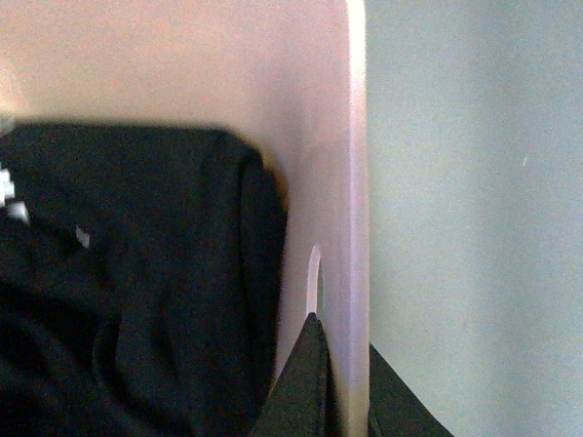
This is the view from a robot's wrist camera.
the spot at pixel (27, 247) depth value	23.0 cm.
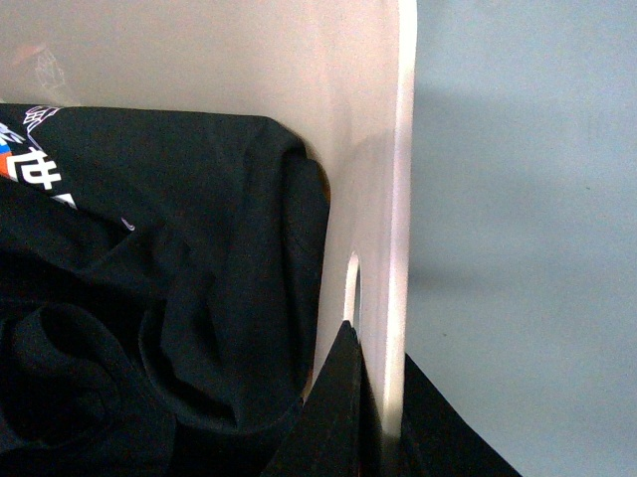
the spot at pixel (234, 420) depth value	18.7 cm.
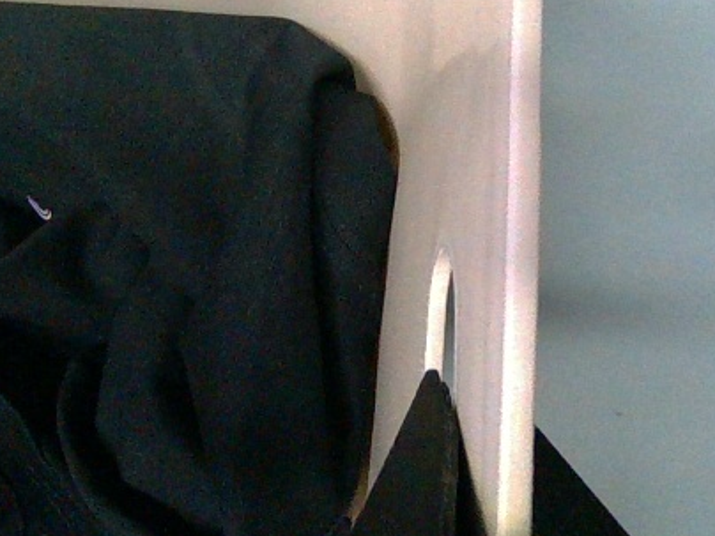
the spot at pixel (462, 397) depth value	8.6 cm.
